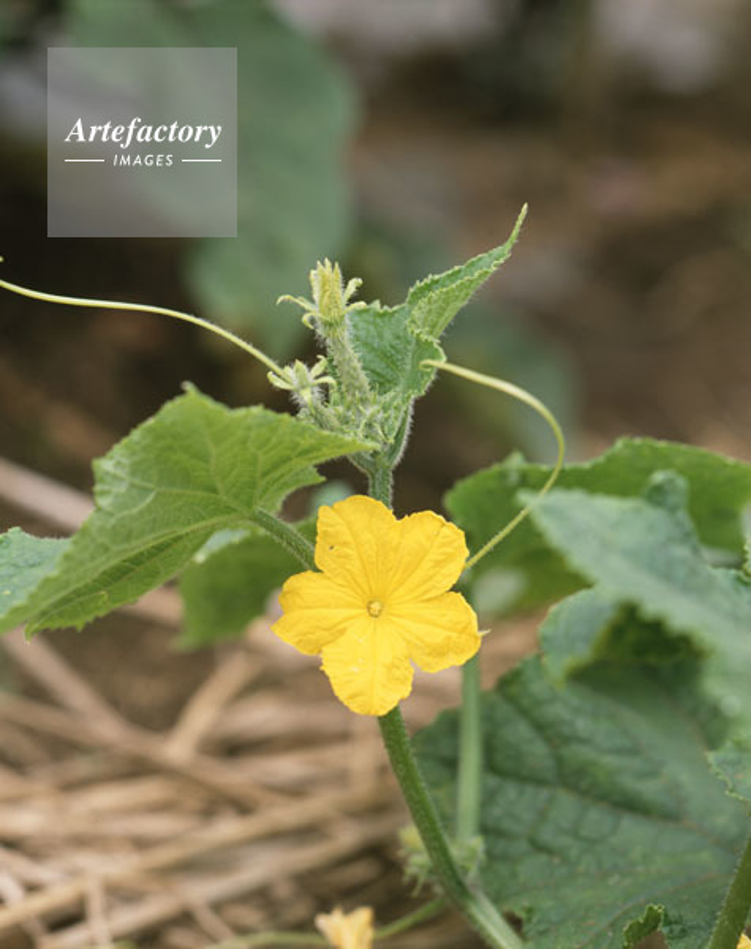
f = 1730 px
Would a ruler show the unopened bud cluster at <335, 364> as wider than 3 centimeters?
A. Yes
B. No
B.
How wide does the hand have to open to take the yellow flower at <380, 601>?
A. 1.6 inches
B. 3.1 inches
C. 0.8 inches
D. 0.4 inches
A.
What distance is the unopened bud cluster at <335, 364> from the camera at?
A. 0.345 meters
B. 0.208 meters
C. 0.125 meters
A.
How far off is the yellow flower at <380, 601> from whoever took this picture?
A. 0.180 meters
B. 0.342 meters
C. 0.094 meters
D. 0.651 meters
B.
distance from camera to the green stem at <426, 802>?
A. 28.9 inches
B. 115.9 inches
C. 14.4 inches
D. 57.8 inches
C.
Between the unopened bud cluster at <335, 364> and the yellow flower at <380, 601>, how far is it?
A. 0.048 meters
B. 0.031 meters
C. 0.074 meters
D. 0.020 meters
A.
